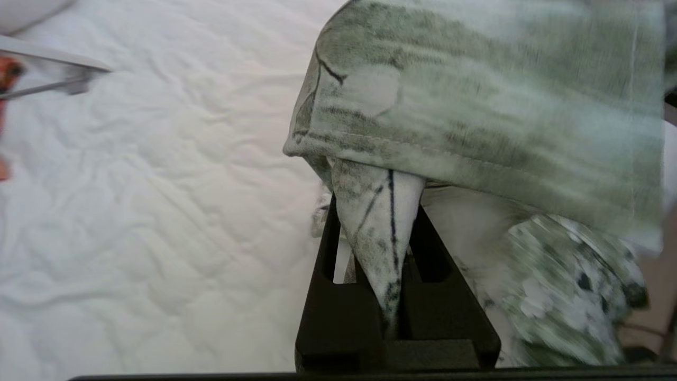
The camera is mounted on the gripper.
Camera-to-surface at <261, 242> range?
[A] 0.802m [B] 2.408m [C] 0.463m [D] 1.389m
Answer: [C]
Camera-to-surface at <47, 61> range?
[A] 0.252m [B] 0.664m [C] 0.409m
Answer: [B]
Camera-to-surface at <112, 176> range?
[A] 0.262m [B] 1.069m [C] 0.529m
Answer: [C]
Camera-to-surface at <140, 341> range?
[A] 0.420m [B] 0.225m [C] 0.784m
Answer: [A]
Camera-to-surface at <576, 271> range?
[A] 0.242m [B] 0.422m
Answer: [B]
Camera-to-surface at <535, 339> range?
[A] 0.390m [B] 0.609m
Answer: [A]
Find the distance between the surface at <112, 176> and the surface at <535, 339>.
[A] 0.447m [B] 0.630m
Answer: [B]
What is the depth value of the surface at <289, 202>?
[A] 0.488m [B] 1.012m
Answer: [A]
